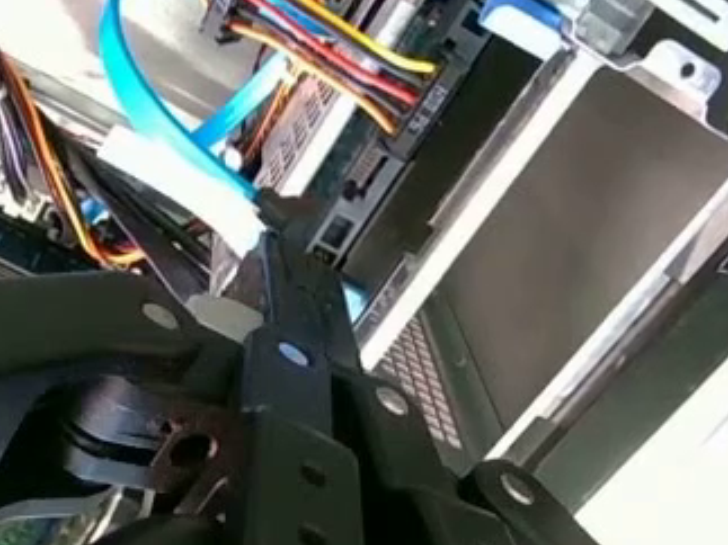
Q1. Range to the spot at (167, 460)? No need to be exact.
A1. 0.11 meters

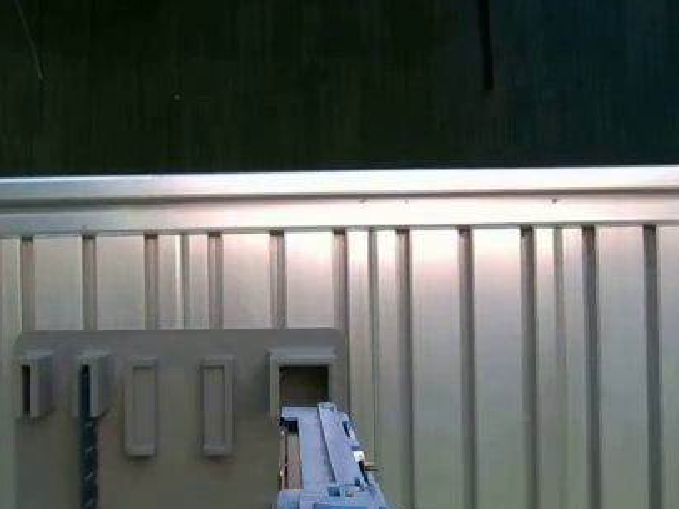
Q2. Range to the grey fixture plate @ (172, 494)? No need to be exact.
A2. 0.39 meters

